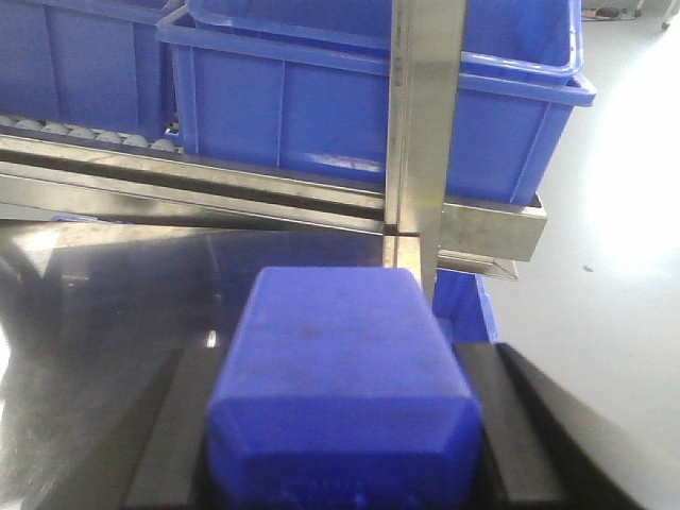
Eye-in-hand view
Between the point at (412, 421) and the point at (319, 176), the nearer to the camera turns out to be the point at (412, 421).
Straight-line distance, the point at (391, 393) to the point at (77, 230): 61.3 cm.
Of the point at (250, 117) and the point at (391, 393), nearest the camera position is the point at (391, 393).
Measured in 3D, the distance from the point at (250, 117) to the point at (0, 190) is 29.9 cm.
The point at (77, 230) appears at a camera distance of 60.6 cm.
